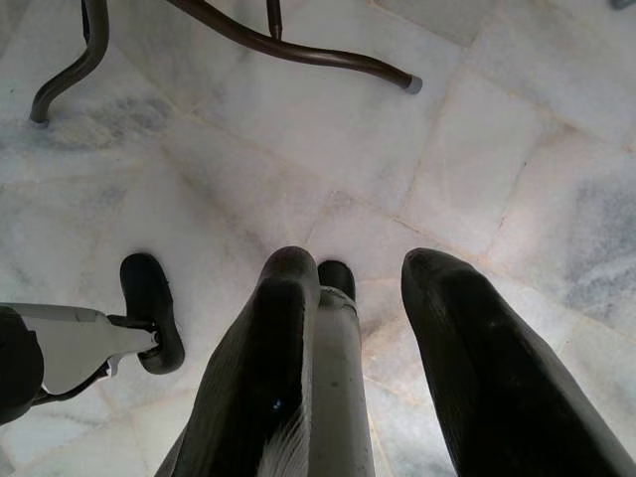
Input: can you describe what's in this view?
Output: the camera looks down at a pale marble-like floor with grey patches and visible joints. brown curved metal legs, seemingly from a piece of furniture, stand near the top, and two dark gripper fingers reach up from the bottom. there's also a light-coloured post with a dark foot between the fingers and a white and black part with a dark foot on the left.
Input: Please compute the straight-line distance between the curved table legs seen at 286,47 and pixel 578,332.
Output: about 60.2 cm
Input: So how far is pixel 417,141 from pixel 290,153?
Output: about 20.8 cm
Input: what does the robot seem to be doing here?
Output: it's hard to say, but the gripper is open over the floor and isn't clearly working on anything.
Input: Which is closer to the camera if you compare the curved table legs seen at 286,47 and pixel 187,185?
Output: the curved table legs seen at 286,47
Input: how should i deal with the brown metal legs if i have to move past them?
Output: go around them slowly so nothing bumps or catches on the curved tubes.
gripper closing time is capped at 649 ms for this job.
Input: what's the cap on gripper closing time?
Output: 649 ms
